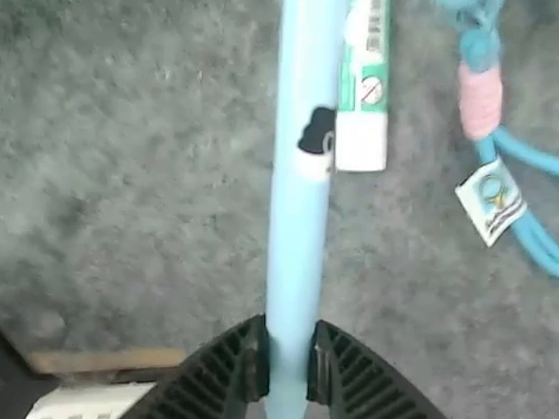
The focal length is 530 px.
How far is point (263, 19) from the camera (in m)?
0.202
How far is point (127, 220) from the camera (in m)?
0.209
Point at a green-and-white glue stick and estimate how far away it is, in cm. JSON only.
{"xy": [366, 67], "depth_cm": 20.0}
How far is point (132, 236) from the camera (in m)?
0.211
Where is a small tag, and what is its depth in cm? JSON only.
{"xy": [492, 198], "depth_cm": 22.7}
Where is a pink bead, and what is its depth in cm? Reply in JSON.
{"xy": [478, 97], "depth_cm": 20.5}
